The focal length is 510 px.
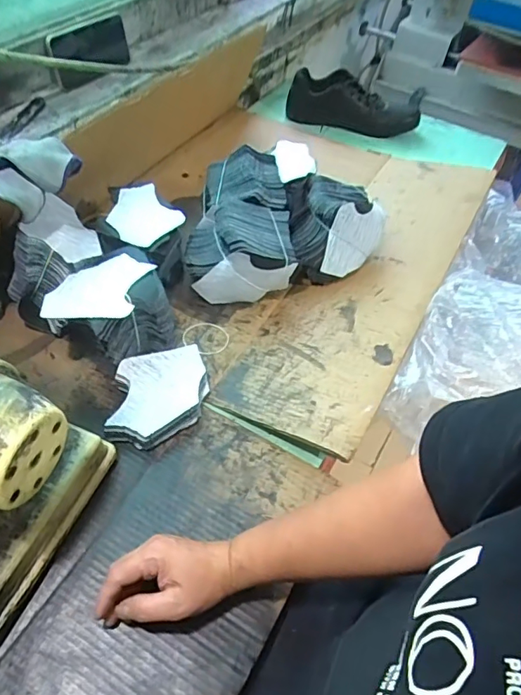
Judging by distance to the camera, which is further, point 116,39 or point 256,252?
point 116,39

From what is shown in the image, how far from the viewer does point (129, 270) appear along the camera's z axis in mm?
623

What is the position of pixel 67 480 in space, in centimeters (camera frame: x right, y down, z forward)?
(-19.5, 13.4, 49.7)

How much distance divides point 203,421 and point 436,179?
2.061ft

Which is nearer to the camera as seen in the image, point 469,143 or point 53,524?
point 53,524

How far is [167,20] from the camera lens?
38.46 inches

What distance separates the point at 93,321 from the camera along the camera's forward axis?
22.29 inches

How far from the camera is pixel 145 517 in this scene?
53.4cm

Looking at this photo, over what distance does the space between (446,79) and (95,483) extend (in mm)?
1275

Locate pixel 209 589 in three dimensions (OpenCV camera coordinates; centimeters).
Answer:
(-4.6, 21.5, 44.6)

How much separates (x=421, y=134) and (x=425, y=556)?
95.7cm

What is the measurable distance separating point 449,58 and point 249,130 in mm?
613

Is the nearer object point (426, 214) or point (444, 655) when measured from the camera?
point (444, 655)

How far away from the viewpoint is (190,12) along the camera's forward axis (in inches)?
40.47

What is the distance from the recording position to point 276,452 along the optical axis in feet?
1.967

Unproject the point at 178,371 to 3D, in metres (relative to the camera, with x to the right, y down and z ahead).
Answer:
(-0.104, 0.030, 0.627)

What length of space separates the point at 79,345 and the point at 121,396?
0.103 metres

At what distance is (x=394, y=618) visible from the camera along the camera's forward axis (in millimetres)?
380

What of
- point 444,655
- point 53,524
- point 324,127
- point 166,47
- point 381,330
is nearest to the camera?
point 444,655

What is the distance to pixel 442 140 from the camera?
113.6 cm

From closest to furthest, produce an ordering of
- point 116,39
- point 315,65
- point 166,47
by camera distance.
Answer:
point 116,39 < point 166,47 < point 315,65

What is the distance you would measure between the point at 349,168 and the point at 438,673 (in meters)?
0.988

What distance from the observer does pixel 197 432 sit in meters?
0.606
